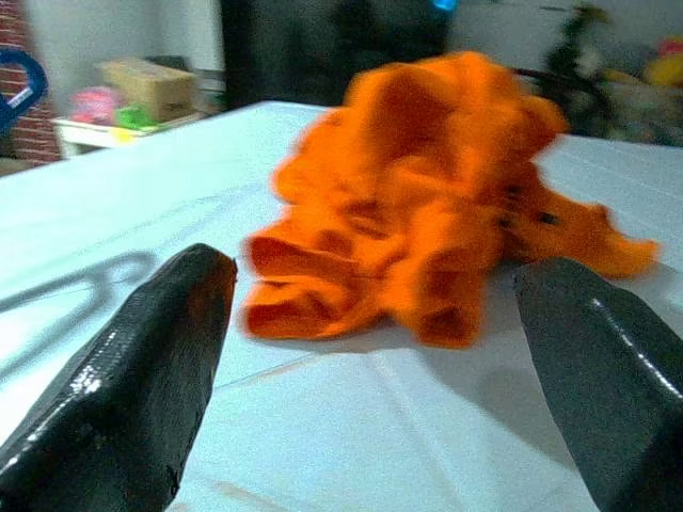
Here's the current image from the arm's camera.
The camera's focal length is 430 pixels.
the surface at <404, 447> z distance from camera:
17.8 centimeters.
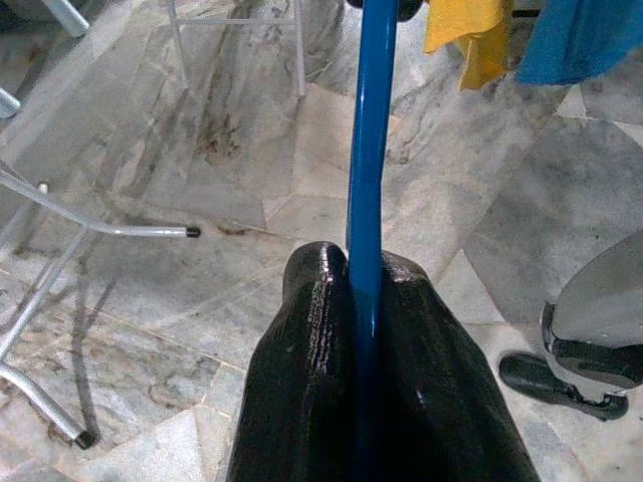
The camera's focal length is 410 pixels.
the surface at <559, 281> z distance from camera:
79.1 centimeters.
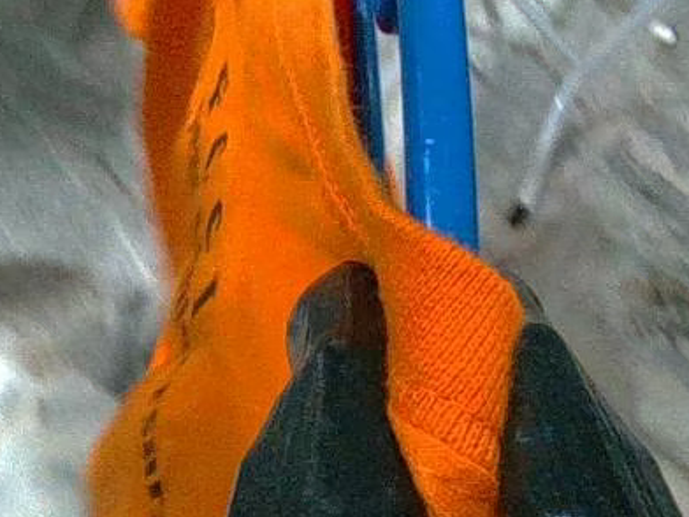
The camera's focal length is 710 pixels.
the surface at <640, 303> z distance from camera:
111.3 centimeters.
